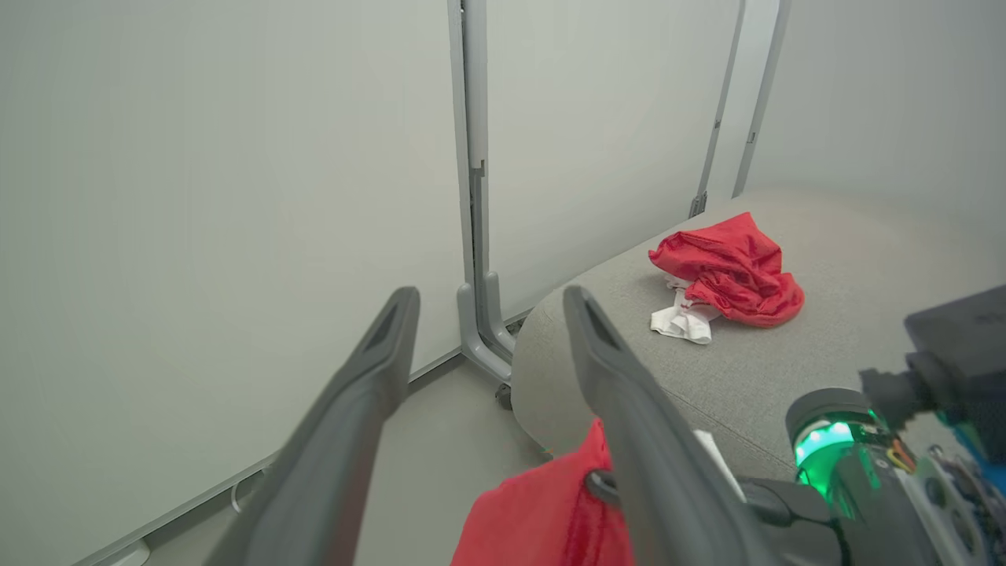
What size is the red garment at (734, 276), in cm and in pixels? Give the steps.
True size: about 15.5 cm
Edges: (694, 230), (777, 324)
Apparent size = sqrt((777 - 694)^2 + (324 - 230)^2) = 125 px
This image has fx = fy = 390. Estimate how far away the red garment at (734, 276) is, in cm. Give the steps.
Depth = focal length * true size / apparent size = 390 * 15.5 / 125 = 48.4 cm
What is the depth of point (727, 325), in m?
0.50
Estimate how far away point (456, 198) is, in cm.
75.6
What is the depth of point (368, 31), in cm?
54.4
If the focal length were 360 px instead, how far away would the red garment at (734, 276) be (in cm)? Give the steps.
Depth = focal length * true size / apparent size = 360 * 15.5 / 125 = 44.6 cm
